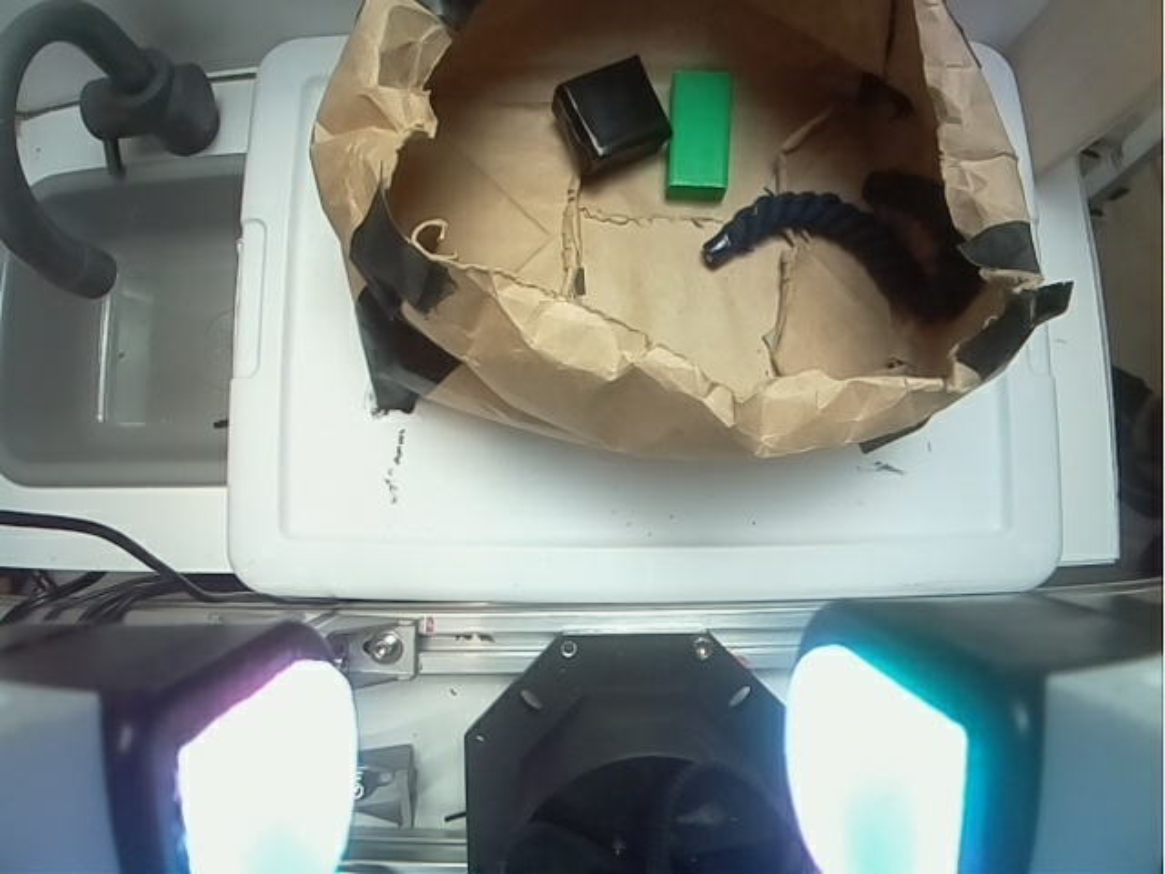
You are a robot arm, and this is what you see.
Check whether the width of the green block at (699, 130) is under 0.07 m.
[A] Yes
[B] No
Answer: A
